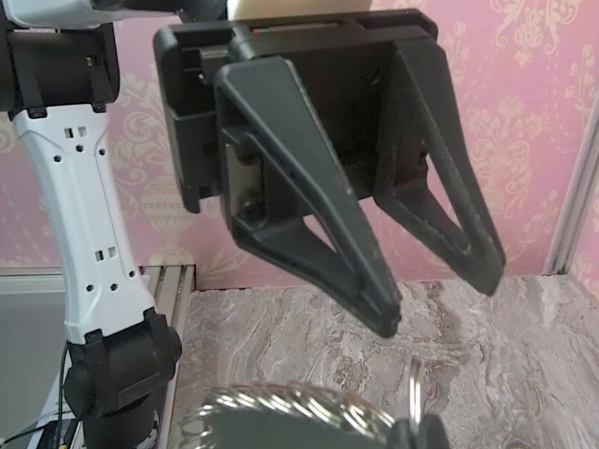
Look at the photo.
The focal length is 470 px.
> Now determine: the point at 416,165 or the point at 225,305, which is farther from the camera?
the point at 225,305
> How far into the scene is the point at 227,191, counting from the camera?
roughly 16.7 centimetres
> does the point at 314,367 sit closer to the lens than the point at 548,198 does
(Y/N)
Y
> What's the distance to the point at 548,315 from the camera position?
roughly 77.9 centimetres
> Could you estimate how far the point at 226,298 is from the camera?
roughly 79.0 centimetres
